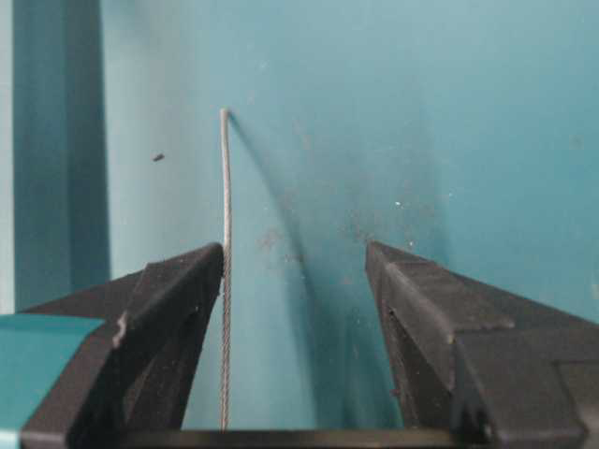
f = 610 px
How far apart, point to point, are the spot at pixel (326,256) and the spot at pixel (291,341)? Use centimetres. Answer in JSON.
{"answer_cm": 2.9}
What's the distance to the spot at pixel (326,256) from the camera position? Use centimetres. Answer in JSON.
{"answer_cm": 19.5}
What's the depth to the spot at pixel (65,79)? Use centimetres. Answer in JSON.
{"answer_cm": 21.3}
What's the range from the camera to the spot at pixel (78,191)? Use centimetres. Answer in JSON.
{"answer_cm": 20.6}
How far do you reckon the spot at pixel (78,191) is from the spot at pixel (65,79)? Use centimetres. Answer in JSON.
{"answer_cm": 4.1}
how far away is the spot at pixel (202,90) from the camera in this shot
Use centimetres. Answer in JSON.
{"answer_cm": 20.7}
